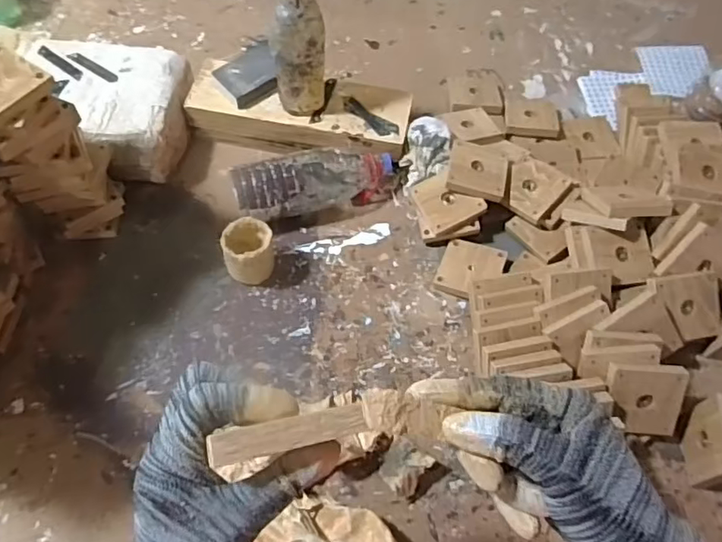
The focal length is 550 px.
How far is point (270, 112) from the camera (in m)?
0.820
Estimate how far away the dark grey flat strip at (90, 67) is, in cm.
82.2
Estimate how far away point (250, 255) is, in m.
0.705
